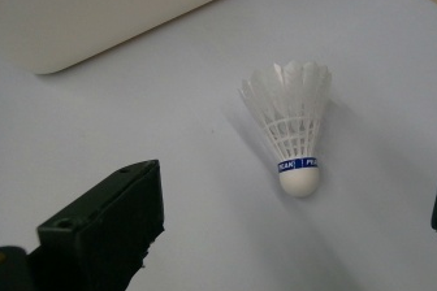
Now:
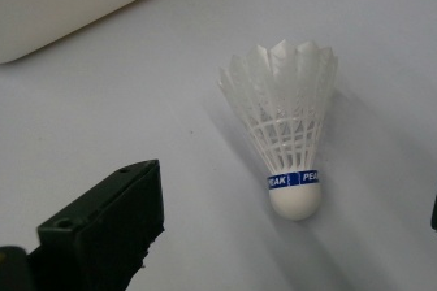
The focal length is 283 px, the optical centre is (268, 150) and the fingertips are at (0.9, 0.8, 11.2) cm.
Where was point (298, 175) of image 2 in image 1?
[301, 160]
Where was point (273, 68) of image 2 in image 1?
[285, 80]
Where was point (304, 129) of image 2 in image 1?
[307, 126]
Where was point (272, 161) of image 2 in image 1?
[282, 151]
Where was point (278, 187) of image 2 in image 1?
[286, 170]
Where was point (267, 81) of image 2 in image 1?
[280, 89]
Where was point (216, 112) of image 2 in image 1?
[233, 115]
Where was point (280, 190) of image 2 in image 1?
[287, 172]
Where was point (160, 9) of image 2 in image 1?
[183, 32]
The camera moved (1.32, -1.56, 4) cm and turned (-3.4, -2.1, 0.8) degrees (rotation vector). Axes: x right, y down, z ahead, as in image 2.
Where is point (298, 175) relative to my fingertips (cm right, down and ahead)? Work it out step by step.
Match in image 1: (301, 160)
Lens distortion: small
Corrected for the turn = (301, 160) rotated by (3.4, 2.1, -0.8) degrees = (312, 143)
Parallax in y = 143 - 175 = -32 px
Pixels from centre = 143 - 150 = -7 px
Depth = (focal length * move down - pixels from centre * move ahead) / parallax = (283 * (-1.56) - (-7) * 4) / (-32) = (-441.48 - (-28)) / (-32) = -413.48 / (-32) = 12.9 cm
Right of the camera = (x - centre x) * depth / focal length = (298 - 268) * 12.9 / 283 = 1.4 cm
Down from the camera = (y - centre y) * depth / focal length = (175 - 150) * 12.9 / 283 = 1.1 cm
Offset = (right, down, depth) - fingertips = (1.4, 1.1, 12.9) - (0.9, 0.8, 11.2) = (0.5, 0.3, 1.7) cm
Between the fingers? maybe
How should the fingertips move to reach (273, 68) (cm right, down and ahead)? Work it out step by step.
Match in image 1: (285, 80)
Lens distortion: small
Corrected for the turn = (285, 80) rotated by (3.4, 2.1, -0.8) degrees = (295, 61)
Parallax in x = 295 - 273 = 22 px
Pixels from centre = 295 - 268 = 27 px
Depth = (focal length * move right - pixels from centre * move ahead) / parallax = (283 * 1.32 - 27 * 4) / 22 = (373.56 - 108) / 22 = 265.56 / 22 = 12.1 cm
Right of the camera = (x - centre x) * depth / focal length = (273 - 268) * 12.1 / 283 = 0.2 cm
Down from the camera = (y - centre y) * depth / focal length = (68 - 150) * 12.1 / 283 = -3.5 cm
Offset = (right, down, depth) - fingertips = (0.2, -3.5, 12.1) - (0.9, 0.8, 11.2) = (-0.7, -4.3, 0.9) cm
Between the fingers? no
